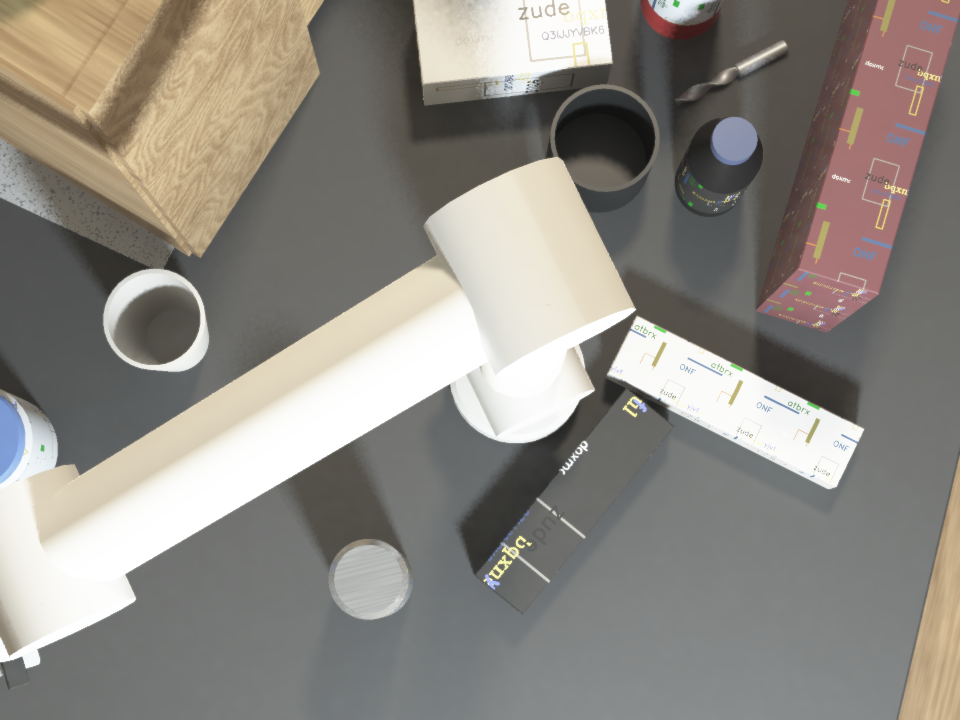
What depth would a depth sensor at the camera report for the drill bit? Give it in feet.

5.2 feet

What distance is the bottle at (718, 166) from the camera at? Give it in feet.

4.7 feet

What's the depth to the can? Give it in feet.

4.6 feet

